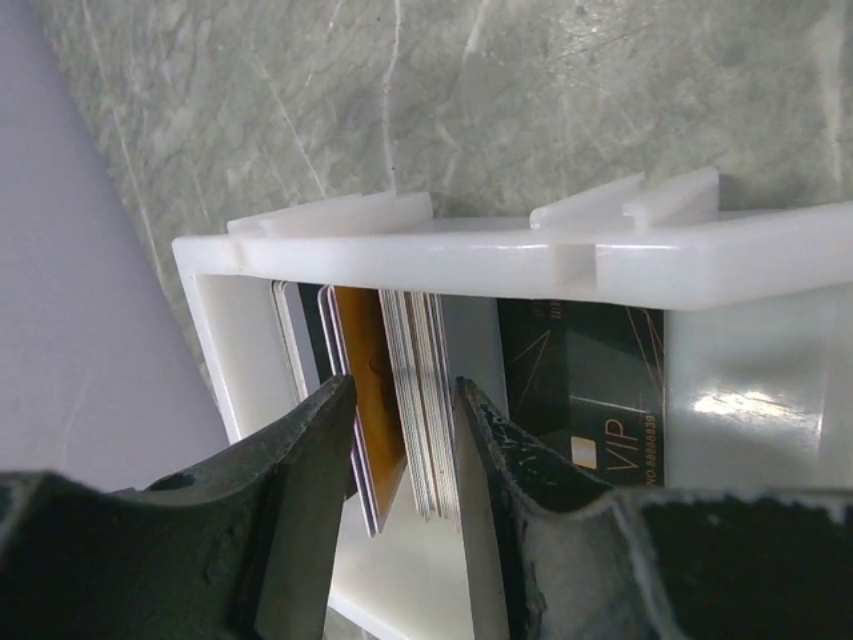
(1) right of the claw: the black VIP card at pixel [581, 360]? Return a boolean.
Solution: True
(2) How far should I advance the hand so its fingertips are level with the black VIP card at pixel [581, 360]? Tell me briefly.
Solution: The black VIP card at pixel [581, 360]: 0.013 metres.
